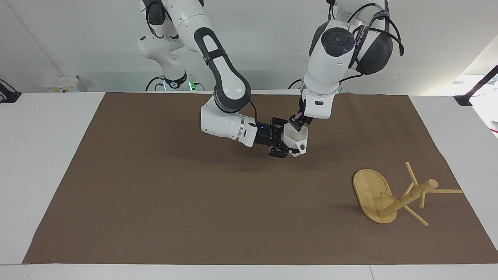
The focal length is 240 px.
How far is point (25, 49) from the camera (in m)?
1.660
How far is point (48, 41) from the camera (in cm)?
161.3
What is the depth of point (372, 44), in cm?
53.8
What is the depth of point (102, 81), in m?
1.916
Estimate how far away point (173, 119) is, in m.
1.135
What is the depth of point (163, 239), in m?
0.822
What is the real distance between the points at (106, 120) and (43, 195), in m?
0.384
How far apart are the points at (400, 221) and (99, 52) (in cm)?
203.4
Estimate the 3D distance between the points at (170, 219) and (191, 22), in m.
0.662
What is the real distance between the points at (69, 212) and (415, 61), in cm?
235.0
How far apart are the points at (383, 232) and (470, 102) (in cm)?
93.6
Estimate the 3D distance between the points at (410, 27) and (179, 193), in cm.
183.0
